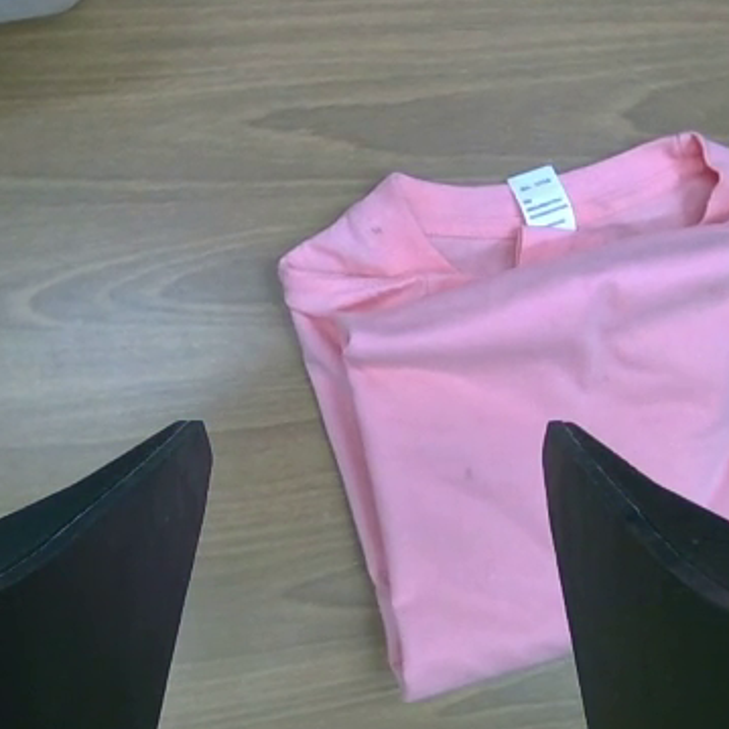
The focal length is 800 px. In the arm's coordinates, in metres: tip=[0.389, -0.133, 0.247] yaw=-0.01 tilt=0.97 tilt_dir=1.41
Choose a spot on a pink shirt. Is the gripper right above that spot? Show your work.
Pink shirt: pixel (565, 390)
Going straight down, the gripper lands at: (292, 415)
Offset right in the picture ≈ 0.125 m
Offset up in the picture ≈ 0.010 m
Picture right, in the arm's axes = (cos(yaw), sin(yaw)) = (cos(-0.01), sin(-0.01)) = (1.000, -0.010)
Picture up, in the arm's axes = (-sin(yaw), cos(yaw)) = (0.010, 1.000)
Move = offset right × picture right + offset up × picture up = 0.125 × (1.000, -0.010) + 0.010 × (0.010, 1.000) = (0.125, 0.009) m
Goal = tip + move = (0.389, -0.133) + (0.125, 0.009) = (0.514, -0.124) m
Length of the move = √(0.125² + 0.009²) = 0.125 m
Lined up (within 0.02 m)? 0.125 ≥ 0.02, so no
